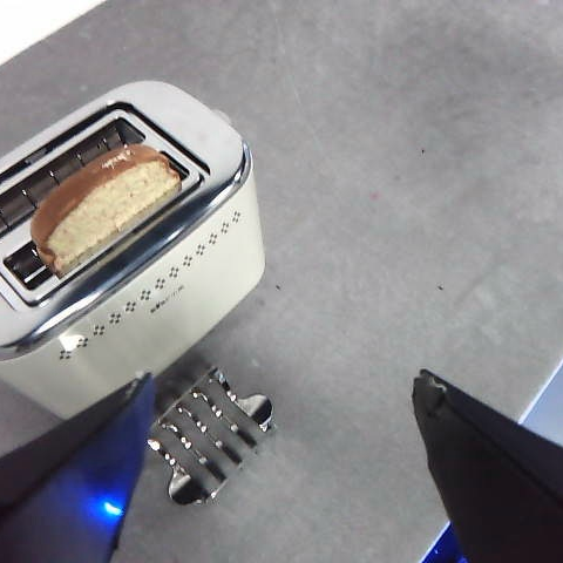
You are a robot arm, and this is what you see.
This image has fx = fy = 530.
Would a person facing the camera need to reach to their left to get the toaster?
Answer:
no
Does dragging the toaster rightward take it away from the middle of the image?
Answer:
no
